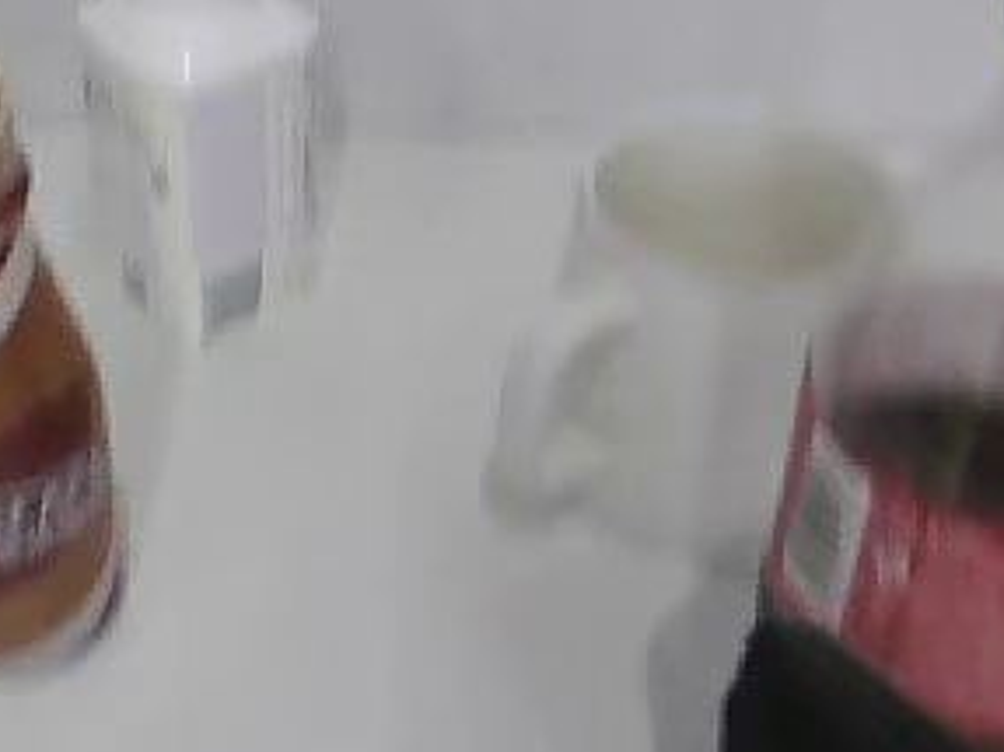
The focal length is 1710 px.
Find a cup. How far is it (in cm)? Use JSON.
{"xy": [718, 243], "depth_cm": 41.0}
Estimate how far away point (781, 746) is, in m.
0.11
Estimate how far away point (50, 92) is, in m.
0.59
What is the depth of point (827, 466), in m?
0.29
